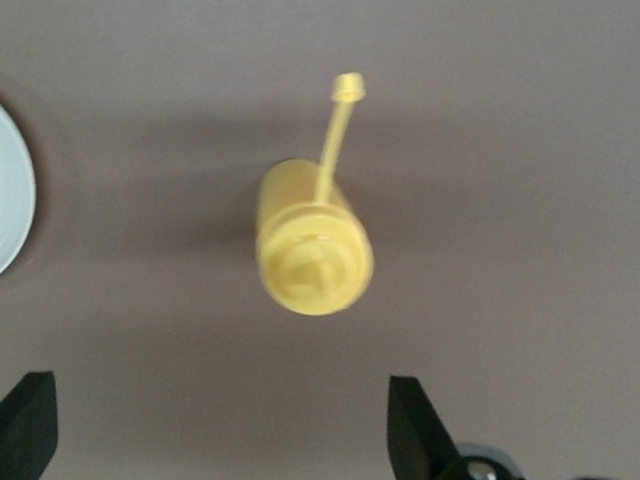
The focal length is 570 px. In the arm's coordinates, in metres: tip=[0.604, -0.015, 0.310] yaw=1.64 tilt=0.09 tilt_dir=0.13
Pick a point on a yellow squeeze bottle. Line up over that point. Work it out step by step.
Yellow squeeze bottle: at (314, 248)
Going straight down, the gripper lands at: (245, 179)
Error right in the image ≈ 0.041 m
Error up in the image ≈ -0.006 m
Image right, in the arm's axes = (cos(yaw), sin(yaw)) = (cos(1.64), sin(1.64)) = (-0.069, 0.998)
Image up, in the arm's axes = (-sin(yaw), cos(yaw)) = (-0.998, -0.069)
Move = error right × image right + error up × image up = 0.041 × (-0.069, 0.998) + (-0.006) × (-0.998, -0.069) = (0.003, 0.041) m
Goal = tip + move = (0.604, -0.015) + (0.003, 0.041) = (0.607, 0.026) m
Distance to move = √(0.003² + 0.041²) = 0.041 m
Lined up to begin with (within 0.02 m)? 0.041 ≥ 0.02, so no
